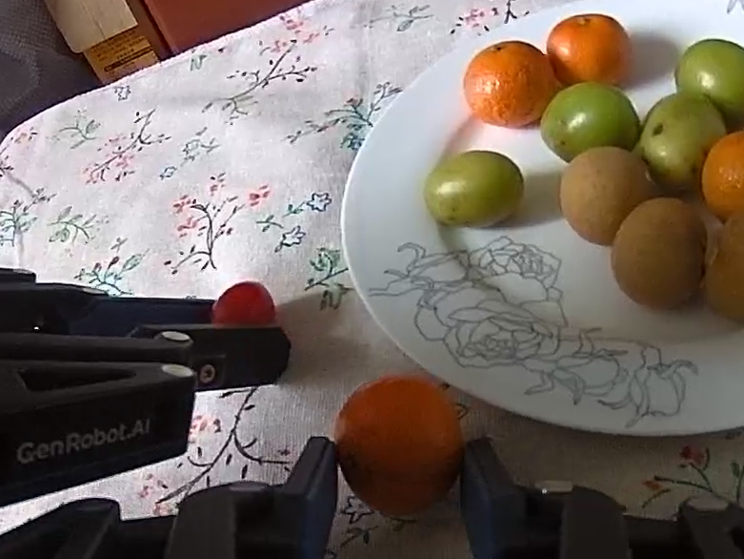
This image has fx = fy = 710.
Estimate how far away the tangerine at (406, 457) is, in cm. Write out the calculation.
Actual span ≈ 2.9 cm
Opposite edges: (379, 379), (424, 509)
Span in pixels = sqrt((424 - 379)^2 + (509 - 379)^2) = 138 px
Depth = focal length * actual span / span in pixels = 710 * 2.9 / 138 = 14.9 cm
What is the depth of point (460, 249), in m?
0.223
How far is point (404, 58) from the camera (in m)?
0.318
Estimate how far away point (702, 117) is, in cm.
19.7
